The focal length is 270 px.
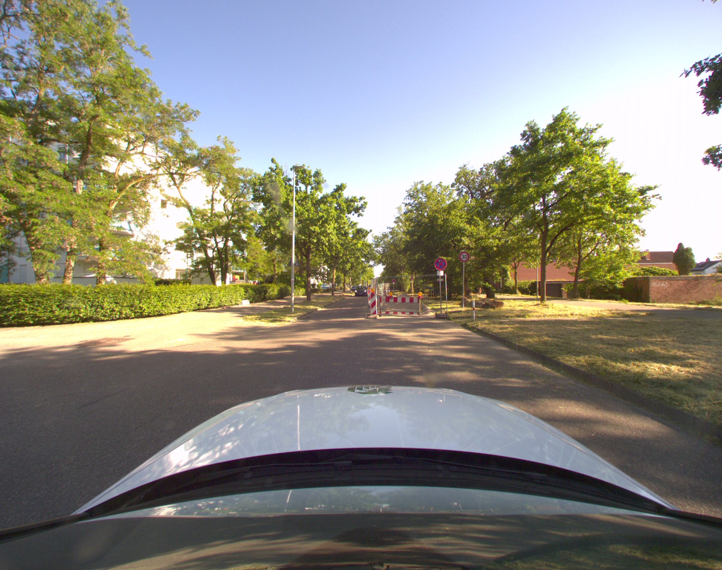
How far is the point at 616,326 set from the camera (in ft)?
28.2

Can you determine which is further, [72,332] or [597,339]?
[72,332]

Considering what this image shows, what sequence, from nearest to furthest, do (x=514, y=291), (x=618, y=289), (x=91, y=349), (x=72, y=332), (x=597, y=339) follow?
(x=597, y=339) → (x=91, y=349) → (x=72, y=332) → (x=618, y=289) → (x=514, y=291)

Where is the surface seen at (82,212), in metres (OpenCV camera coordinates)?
(-14.04, -3.47, 13.39)

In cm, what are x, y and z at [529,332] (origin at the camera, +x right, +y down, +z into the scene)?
(453, 135, 747)

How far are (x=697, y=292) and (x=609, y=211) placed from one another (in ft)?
55.1

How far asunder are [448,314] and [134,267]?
18977 mm

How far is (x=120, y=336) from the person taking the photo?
8832mm

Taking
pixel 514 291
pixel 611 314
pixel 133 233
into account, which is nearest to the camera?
pixel 611 314

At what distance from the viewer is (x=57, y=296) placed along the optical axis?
1042 cm

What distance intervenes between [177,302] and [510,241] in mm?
21466

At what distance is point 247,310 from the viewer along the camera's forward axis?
16.7m

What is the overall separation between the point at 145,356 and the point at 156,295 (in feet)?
26.2

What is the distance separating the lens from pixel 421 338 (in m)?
7.78

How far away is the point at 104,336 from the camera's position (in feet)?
28.9

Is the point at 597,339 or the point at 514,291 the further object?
the point at 514,291

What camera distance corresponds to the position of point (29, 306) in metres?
10.1

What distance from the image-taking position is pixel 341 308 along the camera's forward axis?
64.7 ft

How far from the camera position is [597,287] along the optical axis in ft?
80.6

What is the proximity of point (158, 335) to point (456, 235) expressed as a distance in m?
17.6

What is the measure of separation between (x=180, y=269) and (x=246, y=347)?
122 ft

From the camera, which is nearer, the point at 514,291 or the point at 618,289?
the point at 618,289

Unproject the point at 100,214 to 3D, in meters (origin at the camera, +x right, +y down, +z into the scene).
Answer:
(-13.92, -3.55, 14.16)
